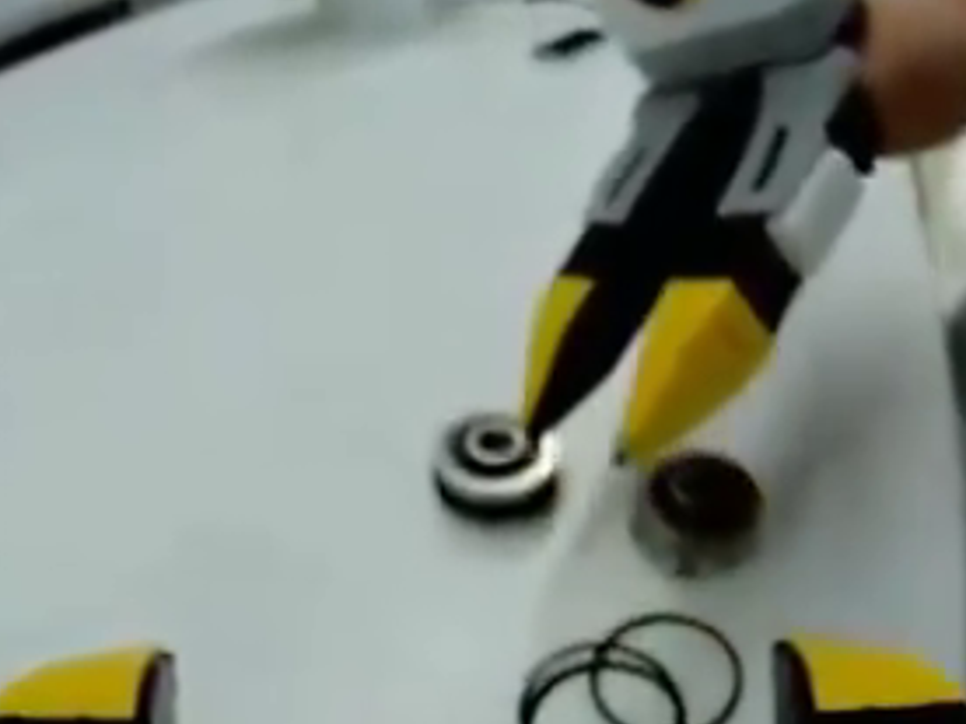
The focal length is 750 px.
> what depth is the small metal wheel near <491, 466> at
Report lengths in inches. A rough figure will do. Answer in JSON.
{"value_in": 9}
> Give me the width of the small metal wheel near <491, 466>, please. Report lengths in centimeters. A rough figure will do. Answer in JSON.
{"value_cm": 4}
